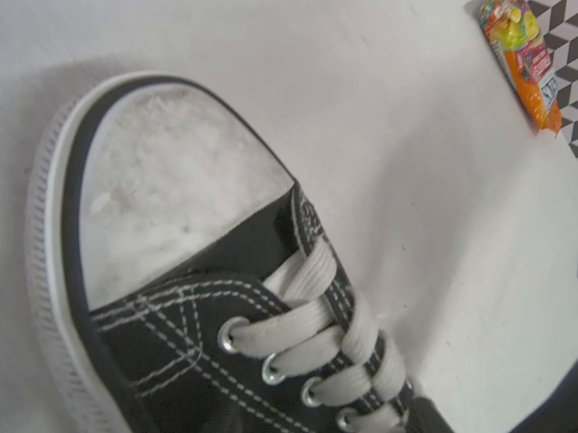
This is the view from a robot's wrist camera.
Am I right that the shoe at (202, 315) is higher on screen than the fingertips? Yes.
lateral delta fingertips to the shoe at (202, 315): Around 2.6cm left.
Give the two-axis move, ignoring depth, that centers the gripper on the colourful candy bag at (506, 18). Just 21.9cm right and 6.9cm up.
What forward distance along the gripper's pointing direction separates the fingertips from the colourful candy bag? Approximately 36.4cm.
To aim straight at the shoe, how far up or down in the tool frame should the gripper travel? Move 1.7cm up.
